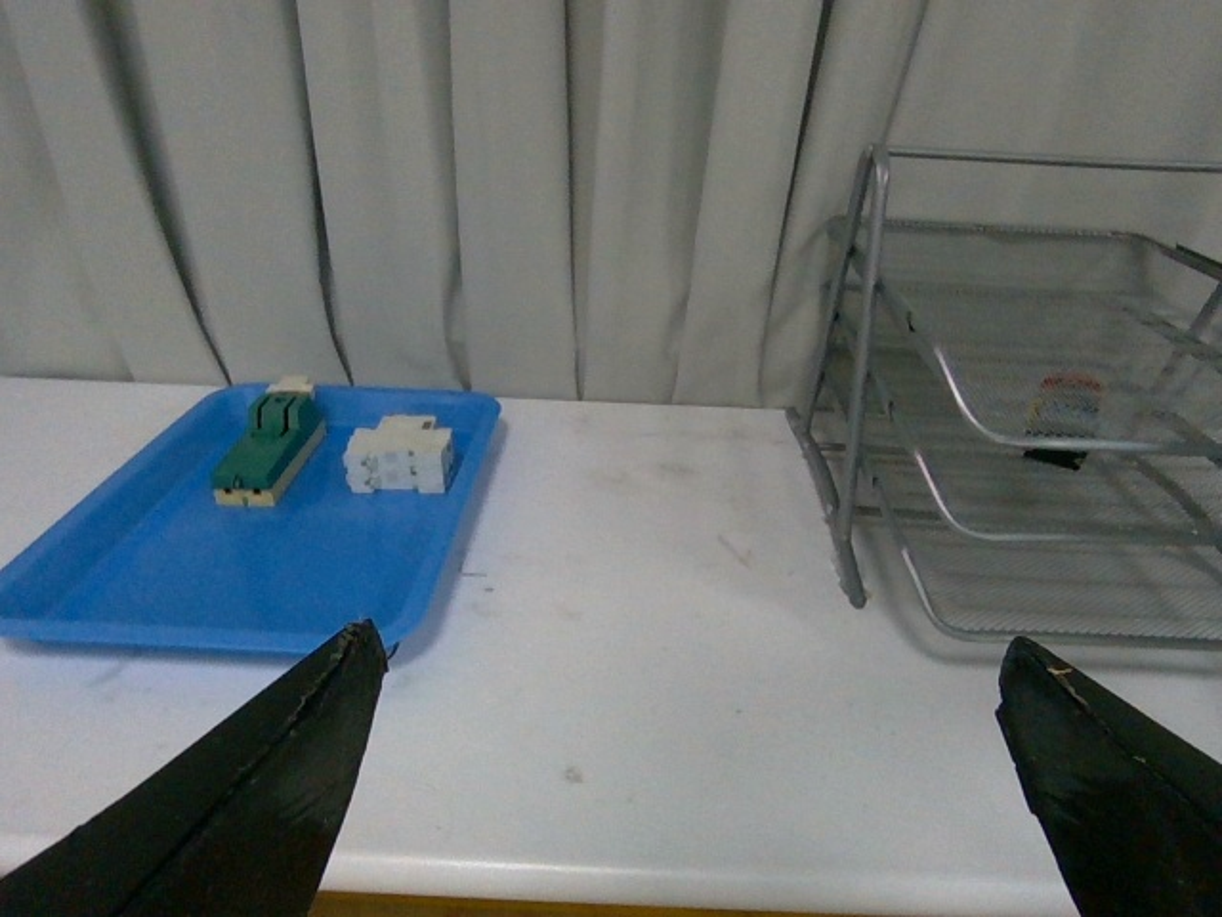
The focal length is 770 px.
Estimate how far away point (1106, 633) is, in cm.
48.6
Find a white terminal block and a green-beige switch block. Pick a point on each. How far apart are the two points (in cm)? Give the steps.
White terminal block: at (398, 459), depth: about 59.2 cm
Green-beige switch block: at (268, 446), depth: about 60.1 cm
Difference across the image: about 10.7 cm
Depth difference = 60.1 - 59.2 = 0.9 cm
Straight-line distance = sqrt(difference across the image^2 + depth difference^2) = sqrt(10.7^2 + 0.9^2) = 10.7 cm
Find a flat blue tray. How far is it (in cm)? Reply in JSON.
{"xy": [115, 572], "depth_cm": 51.1}
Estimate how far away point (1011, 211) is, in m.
0.63
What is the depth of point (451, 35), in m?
0.56
